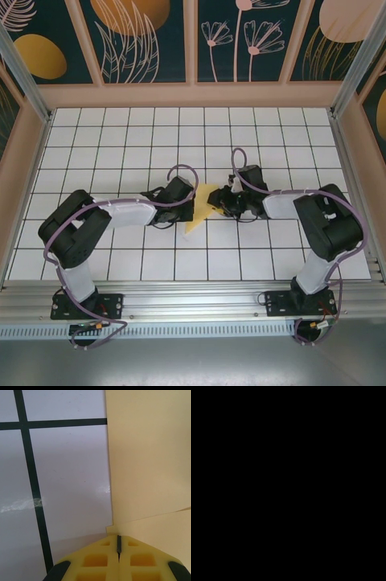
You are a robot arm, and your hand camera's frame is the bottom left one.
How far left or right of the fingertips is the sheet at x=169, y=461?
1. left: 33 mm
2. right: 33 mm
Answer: 2
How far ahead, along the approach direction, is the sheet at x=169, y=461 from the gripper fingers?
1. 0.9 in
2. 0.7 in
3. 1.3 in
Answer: 3
